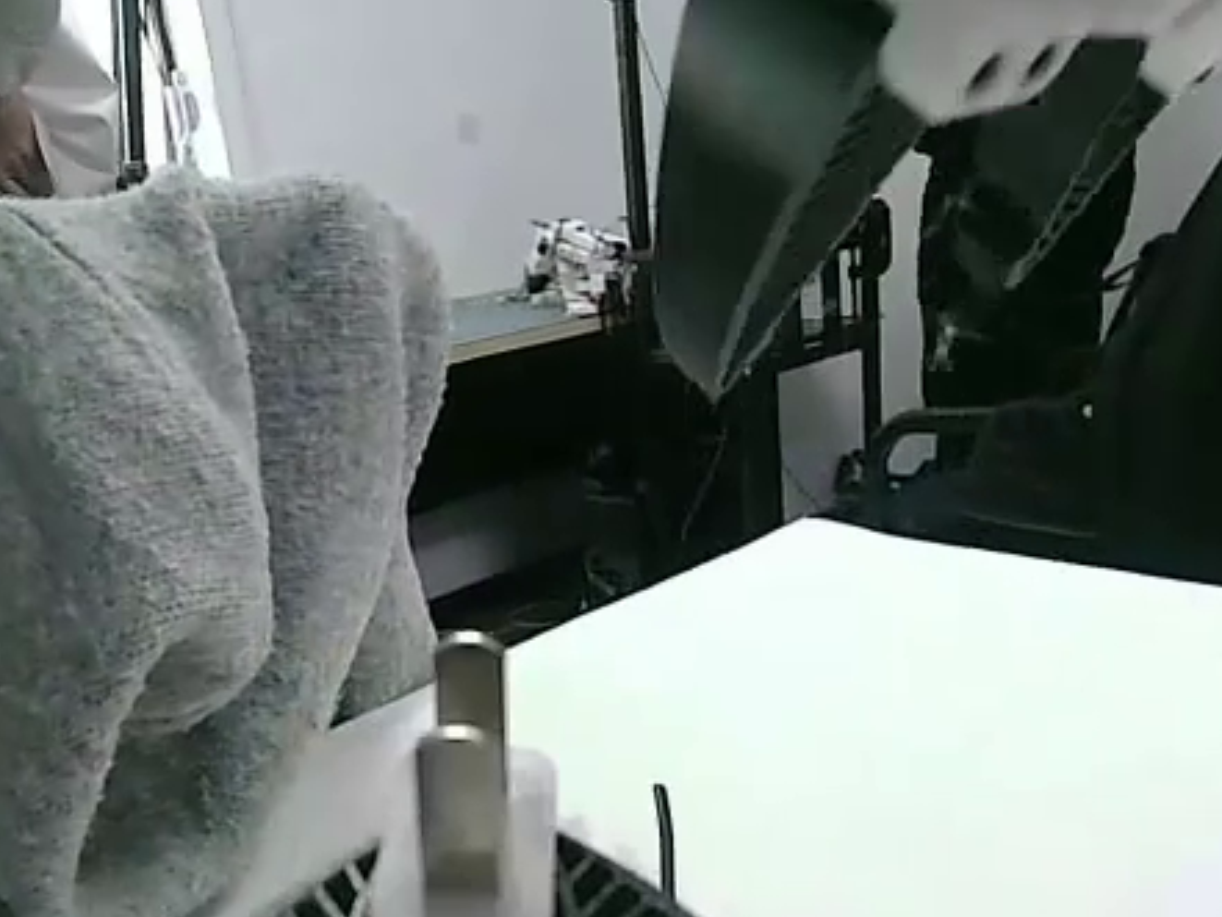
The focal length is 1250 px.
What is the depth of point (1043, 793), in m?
0.42
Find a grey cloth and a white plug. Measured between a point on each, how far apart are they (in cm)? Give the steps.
Grey cloth: at (20, 491), depth ≈ 36.2 cm
White plug: at (469, 843), depth ≈ 11.4 cm
Difference across the image ≈ 14.4 cm
Depth difference = 36.2 - 11.4 = 24.8 cm
Distance = √(difference across the image² + depth difference²) = √(14.4² + 24.8²) = 28.7 cm
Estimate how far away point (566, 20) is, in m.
2.56
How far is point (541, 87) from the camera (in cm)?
262.1
